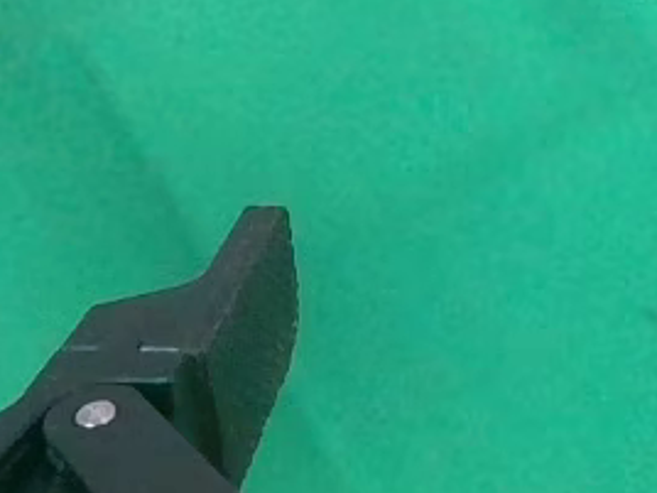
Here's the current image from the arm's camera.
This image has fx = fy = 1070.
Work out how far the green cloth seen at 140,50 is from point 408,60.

approx 179 millimeters

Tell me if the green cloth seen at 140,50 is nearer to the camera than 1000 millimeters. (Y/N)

Y

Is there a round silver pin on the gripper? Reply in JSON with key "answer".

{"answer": "yes"}

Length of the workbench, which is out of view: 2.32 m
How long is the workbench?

2.32 m

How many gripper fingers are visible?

One

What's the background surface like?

A plain green surface

